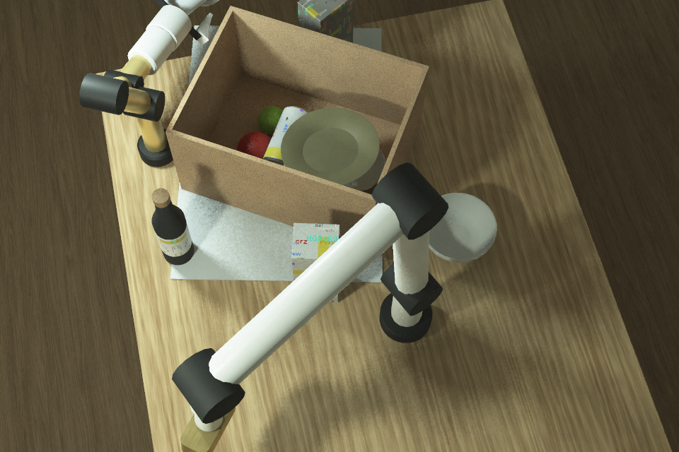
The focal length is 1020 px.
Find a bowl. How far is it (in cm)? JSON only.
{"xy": [463, 229], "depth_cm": 199.0}
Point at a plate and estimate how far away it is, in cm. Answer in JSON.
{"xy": [331, 145], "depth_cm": 193.5}
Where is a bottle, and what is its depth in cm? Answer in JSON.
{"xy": [171, 229], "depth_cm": 182.3}
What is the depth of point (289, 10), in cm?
317.6
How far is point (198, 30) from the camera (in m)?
2.03
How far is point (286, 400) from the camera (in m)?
1.84
